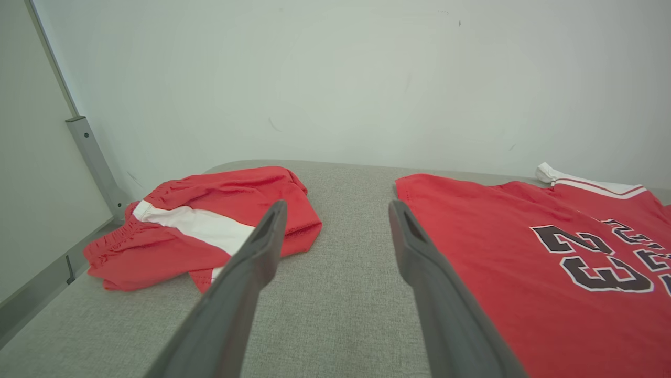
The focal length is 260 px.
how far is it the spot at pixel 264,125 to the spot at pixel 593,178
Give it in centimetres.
79.6 centimetres
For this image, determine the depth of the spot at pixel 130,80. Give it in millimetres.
587 millimetres
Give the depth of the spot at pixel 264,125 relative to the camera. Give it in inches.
24.2 inches
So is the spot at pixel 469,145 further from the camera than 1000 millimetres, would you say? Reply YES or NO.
NO
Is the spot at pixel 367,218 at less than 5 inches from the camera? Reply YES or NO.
NO
